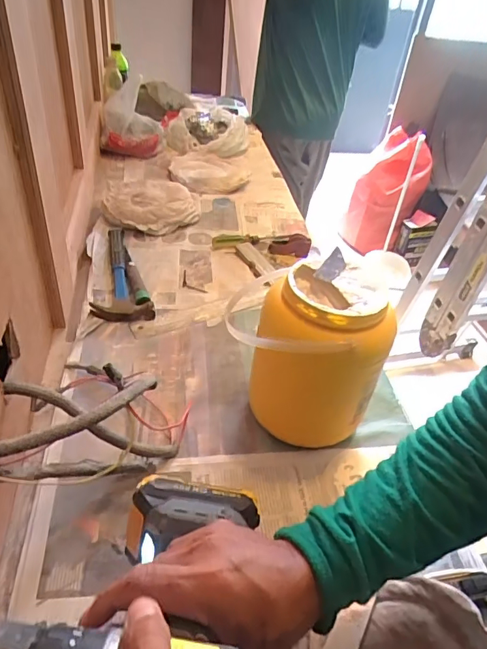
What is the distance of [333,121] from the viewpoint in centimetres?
166.2

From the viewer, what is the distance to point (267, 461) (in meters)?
0.59

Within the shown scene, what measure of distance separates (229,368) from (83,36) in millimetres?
1314

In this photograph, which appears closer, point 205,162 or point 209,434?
point 209,434

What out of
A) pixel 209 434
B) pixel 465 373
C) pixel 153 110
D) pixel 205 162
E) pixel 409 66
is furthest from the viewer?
pixel 409 66

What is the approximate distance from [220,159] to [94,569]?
994 mm

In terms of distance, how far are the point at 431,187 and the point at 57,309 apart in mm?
1778

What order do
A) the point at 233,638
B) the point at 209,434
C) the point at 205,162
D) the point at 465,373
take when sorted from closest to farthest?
1. the point at 233,638
2. the point at 209,434
3. the point at 205,162
4. the point at 465,373

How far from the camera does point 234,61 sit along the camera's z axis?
2.18 m

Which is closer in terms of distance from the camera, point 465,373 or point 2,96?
point 2,96

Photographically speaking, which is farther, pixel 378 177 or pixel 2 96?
pixel 378 177

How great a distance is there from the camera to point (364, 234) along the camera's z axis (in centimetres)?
214.1

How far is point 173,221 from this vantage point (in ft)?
3.15

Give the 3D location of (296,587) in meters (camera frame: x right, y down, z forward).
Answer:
(0.036, 0.178, 0.316)

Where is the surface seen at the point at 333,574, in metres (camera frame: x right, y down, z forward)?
(0.062, 0.172, 0.321)

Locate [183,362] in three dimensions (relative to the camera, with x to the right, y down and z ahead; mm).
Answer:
(-91, 57, 710)

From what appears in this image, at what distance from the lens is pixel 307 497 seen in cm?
55.1

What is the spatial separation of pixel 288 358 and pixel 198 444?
0.639 feet

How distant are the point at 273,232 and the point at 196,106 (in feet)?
1.86

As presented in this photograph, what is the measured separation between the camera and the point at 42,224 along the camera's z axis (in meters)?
0.63

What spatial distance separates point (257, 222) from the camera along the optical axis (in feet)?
3.39

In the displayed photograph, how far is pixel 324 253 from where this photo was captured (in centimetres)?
206.9

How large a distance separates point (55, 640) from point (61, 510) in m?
0.28
